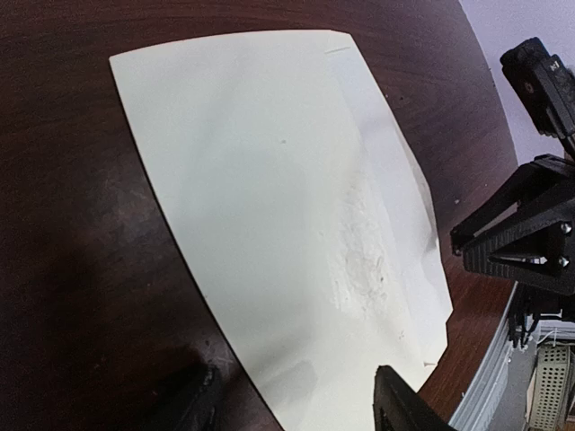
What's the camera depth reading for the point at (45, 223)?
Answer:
6.9 centimetres
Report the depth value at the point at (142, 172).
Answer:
8.9 centimetres
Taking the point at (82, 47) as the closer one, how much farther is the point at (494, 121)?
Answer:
29.1 centimetres
